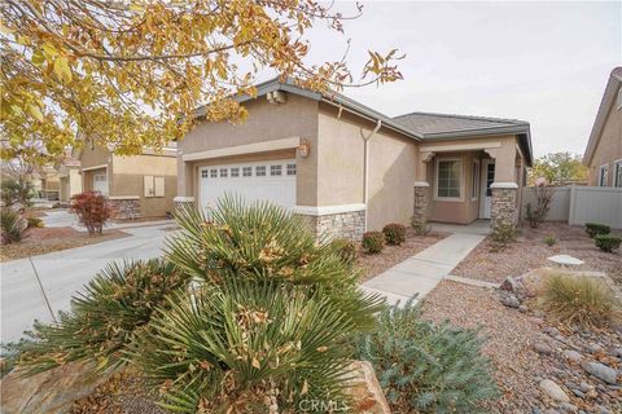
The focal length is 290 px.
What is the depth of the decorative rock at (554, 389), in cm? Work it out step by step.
Edge pixels: (540, 380), (567, 401)
Physical size ~ 32.2 cm
Size in the image = sqrt((567 - 540)**2 + (401 - 380)**2) = 34 px
Distance from the camera = focal length * physical size / size in the image = 290 * 32.2 / 34 = 274.6 cm
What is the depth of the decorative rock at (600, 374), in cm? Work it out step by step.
Edge pixels: (582, 363), (617, 379)
Physical size ~ 39.1 cm
Size in the image = sqrt((617 - 582)**2 + (379 - 363)**2) = 38 px
Distance from the camera = focal length * physical size / size in the image = 290 * 39.1 / 38 = 298.4 cm
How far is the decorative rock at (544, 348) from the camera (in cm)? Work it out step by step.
Edge pixels: (533, 346), (553, 350)
Physical size ~ 23.8 cm
Size in the image = sqrt((553 - 533)**2 + (350 - 346)**2) = 20 px
Distance from the camera = focal length * physical size / size in the image = 290 * 23.8 / 20 = 345.1 cm
